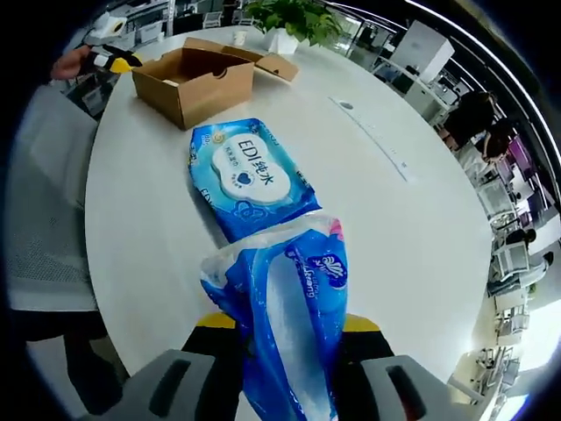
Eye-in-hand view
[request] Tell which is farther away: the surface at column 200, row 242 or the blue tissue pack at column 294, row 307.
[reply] surface at column 200, row 242
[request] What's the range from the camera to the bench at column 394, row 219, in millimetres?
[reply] 274
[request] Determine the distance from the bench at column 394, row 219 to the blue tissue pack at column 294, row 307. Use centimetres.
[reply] 27.0
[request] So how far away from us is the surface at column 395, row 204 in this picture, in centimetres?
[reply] 28.8
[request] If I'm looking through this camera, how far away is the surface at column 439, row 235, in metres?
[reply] 0.298
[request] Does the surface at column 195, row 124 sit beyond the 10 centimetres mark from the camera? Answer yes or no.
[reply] Yes.
